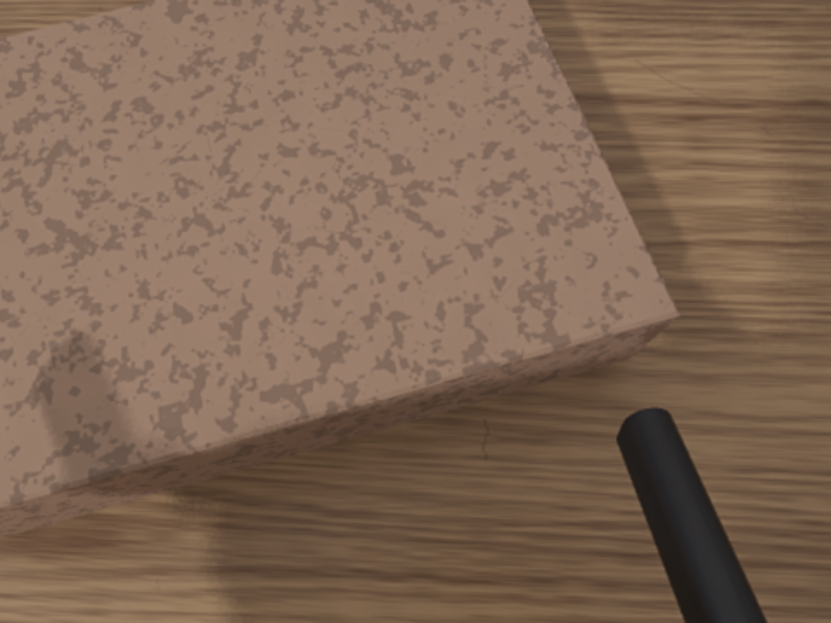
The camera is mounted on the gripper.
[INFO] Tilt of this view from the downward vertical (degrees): 21
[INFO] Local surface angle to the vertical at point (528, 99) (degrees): 90
